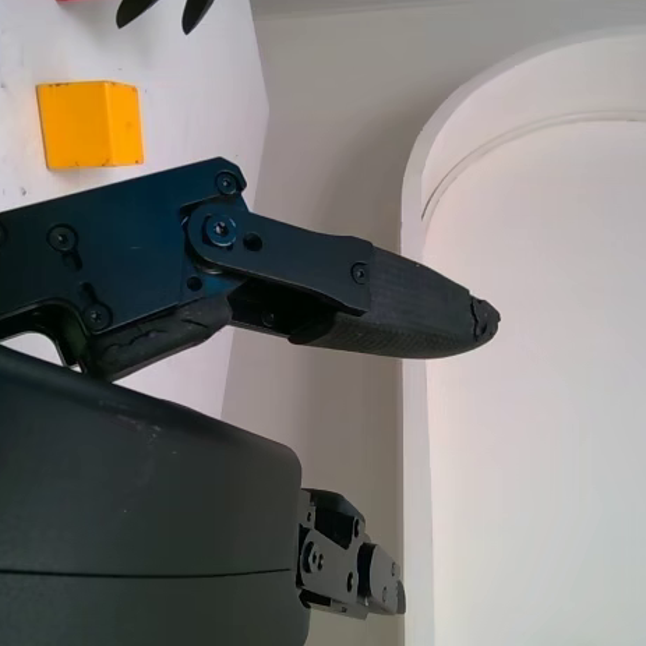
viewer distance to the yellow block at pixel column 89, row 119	12.3in
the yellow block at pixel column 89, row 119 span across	2.3in
